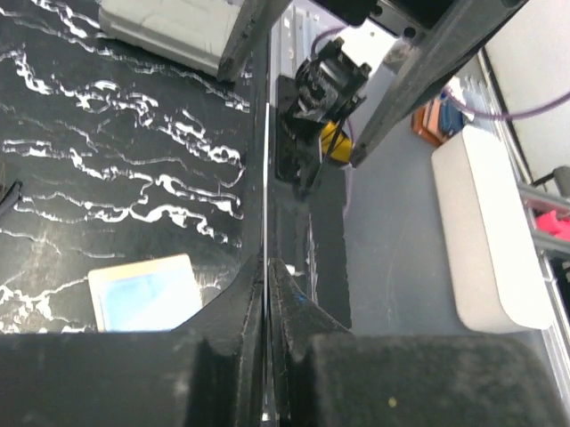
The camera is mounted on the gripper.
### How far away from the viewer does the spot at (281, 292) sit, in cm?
10.3 cm.

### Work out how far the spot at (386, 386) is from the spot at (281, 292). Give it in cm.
7.3 cm.

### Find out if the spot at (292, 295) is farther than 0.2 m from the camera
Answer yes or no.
No.

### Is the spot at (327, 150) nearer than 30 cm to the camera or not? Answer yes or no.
No.

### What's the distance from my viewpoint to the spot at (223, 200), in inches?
19.0 in.

